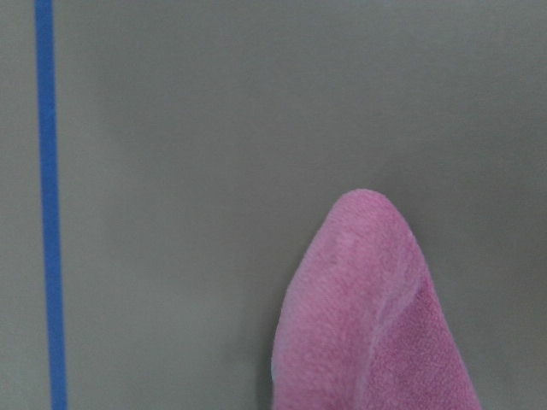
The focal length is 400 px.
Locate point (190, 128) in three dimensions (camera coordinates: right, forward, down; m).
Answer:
(-0.043, 0.200, -0.038)

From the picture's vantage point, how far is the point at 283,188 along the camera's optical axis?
0.197 meters

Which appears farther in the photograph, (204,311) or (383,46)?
(204,311)

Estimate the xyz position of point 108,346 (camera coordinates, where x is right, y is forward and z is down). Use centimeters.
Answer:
(-9.3, 22.0, 8.0)

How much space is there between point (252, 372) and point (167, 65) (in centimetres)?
16.5

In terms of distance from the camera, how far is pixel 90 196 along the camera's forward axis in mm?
211

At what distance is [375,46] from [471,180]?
7.7 centimetres

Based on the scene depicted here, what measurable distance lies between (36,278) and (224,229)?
11.3 cm

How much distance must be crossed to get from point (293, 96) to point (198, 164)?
58 mm

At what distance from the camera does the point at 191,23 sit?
7.62 inches

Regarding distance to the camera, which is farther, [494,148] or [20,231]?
[20,231]

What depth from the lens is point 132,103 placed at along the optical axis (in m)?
0.202

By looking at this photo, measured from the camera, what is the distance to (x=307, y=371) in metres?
0.147

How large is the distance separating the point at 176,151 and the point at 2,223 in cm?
11.0

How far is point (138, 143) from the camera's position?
8.04 inches

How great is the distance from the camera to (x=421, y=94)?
7.23 inches

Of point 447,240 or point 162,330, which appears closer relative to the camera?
point 447,240

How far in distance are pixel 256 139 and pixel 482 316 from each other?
0.140 meters

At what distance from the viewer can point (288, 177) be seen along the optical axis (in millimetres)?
196

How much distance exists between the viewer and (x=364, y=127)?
7.44 inches

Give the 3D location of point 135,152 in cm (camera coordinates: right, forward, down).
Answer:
(-7.2, 20.5, -2.7)
